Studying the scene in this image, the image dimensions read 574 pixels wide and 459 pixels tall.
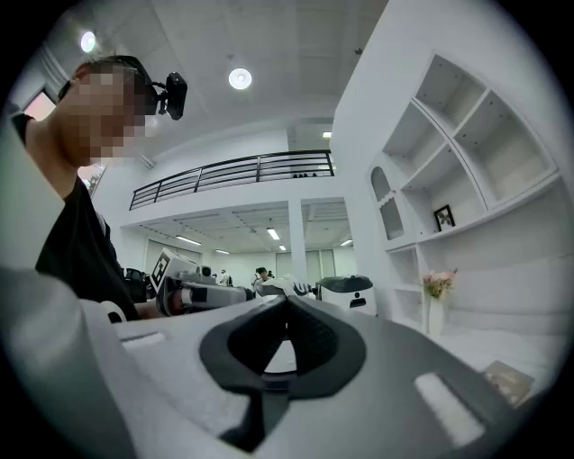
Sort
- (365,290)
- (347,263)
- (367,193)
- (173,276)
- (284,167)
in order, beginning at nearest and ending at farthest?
(173,276), (365,290), (367,193), (284,167), (347,263)

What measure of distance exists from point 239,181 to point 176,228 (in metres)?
2.982

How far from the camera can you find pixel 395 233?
2.430 feet

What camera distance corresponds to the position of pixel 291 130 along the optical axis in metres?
3.523

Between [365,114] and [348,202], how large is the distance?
1309 millimetres

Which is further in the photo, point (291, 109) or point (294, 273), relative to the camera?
point (291, 109)

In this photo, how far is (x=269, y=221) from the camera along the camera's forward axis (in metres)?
3.788

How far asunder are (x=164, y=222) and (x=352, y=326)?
4.852 metres

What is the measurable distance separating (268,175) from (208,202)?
1.374 meters

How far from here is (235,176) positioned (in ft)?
9.367

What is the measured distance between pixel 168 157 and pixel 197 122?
1953 mm

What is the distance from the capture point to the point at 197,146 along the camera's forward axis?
3611 mm

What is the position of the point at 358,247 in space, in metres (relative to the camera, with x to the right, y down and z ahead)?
(1.047, 0.274, 1.854)

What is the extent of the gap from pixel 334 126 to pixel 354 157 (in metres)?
1.088

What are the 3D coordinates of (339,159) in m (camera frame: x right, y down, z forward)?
(0.963, -1.284, 2.241)

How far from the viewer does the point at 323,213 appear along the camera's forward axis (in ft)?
10.838

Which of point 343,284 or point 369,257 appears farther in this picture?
point 369,257

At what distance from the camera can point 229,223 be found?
3669 mm

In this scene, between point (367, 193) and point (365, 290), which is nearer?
point (365, 290)

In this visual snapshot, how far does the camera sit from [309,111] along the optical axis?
296.8 centimetres

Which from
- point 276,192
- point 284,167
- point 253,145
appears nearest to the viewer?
point 276,192

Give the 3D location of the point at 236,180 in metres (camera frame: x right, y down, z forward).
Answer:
(-1.131, -1.101, 2.834)

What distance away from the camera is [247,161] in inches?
116.31
